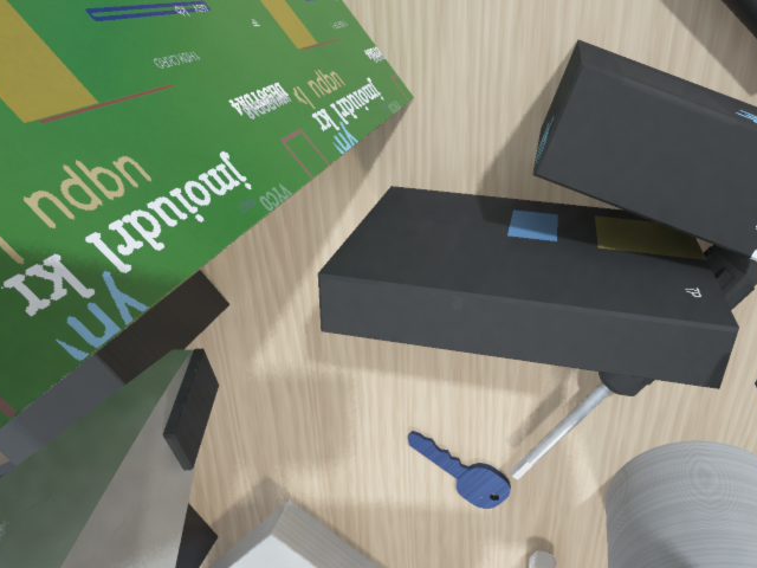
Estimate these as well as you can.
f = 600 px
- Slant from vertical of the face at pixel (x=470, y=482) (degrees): 90
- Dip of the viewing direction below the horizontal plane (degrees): 58
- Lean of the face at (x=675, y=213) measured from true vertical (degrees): 90
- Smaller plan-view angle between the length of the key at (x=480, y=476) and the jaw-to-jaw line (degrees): 37
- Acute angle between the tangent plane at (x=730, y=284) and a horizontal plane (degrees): 8
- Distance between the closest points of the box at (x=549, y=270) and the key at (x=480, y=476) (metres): 0.08
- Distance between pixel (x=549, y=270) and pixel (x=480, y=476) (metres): 0.13
